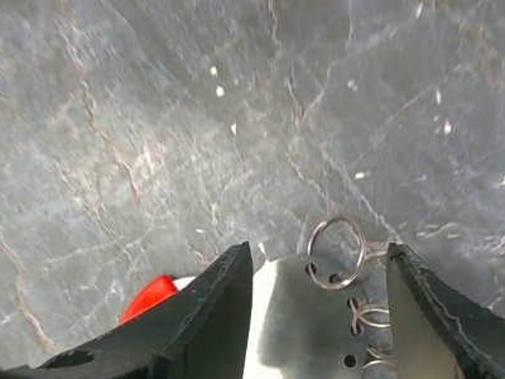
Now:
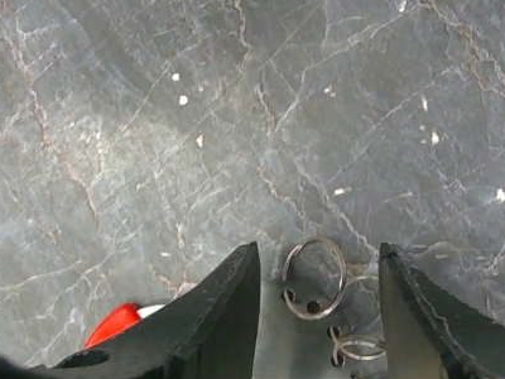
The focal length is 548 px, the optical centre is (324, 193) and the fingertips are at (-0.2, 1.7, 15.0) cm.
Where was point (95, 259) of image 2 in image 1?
[135, 235]
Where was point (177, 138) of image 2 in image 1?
[213, 125]
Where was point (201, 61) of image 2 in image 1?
[237, 57]
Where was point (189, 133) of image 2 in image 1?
[224, 121]
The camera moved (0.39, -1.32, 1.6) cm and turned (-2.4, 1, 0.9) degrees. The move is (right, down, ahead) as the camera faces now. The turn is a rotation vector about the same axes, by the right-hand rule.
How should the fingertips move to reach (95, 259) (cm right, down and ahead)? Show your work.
In image 1: (135, 235)
Lens distortion: small
Corrected for the turn = (135, 235) rotated by (2.4, -1, -0.9) degrees = (125, 215)
Shift in y = 215 - 259 = -44 px
Pixels from centre = 215 - 193 = 22 px
Depth = (focal length · move down - pixels from centre · move ahead) / shift = (548 · (-1.32) - 22 · 1.6) / (-44) = (-723.36 - 35.2) / (-44) = -758.56 / (-44) = 17.2 cm
Right of the camera = (x - centre x) · depth / focal length = (95 - 324) · 17.2 / 548 = -7.2 cm
Down from the camera = (y - centre y) · depth / focal length = (259 - 193) · 17.2 / 548 = 2.1 cm
Offset = (right, down, depth) - fingertips = (-7.2, 2.1, 17.2) - (-0.2, 1.7, 15.0) = (-7.0, 0.4, 2.2) cm
Between the fingers? no
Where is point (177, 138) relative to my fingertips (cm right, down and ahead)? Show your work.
In image 1: (213, 125)
Lens distortion: small
Corrected for the turn = (213, 125) rotated by (2.4, -1, -0.9) degrees = (201, 103)
Shift in y = 103 - 138 = -35 px
Pixels from centre = 103 - 193 = -90 px
Depth = (focal length · move down - pixels from centre · move ahead) / shift = (548 · (-1.32) - (-90) · 1.6) / (-35) = (-723.36 - (-144)) / (-35) = -579.36 / (-35) = 16.6 cm
Right of the camera = (x - centre x) · depth / focal length = (177 - 324) · 16.6 / 548 = -4.5 cm
Down from the camera = (y - centre y) · depth / focal length = (138 - 193) · 16.6 / 548 = -1.7 cm
Offset = (right, down, depth) - fingertips = (-4.5, -1.7, 16.6) - (-0.2, 1.7, 15.0) = (-4.3, -3.4, 1.6) cm
Between the fingers? no
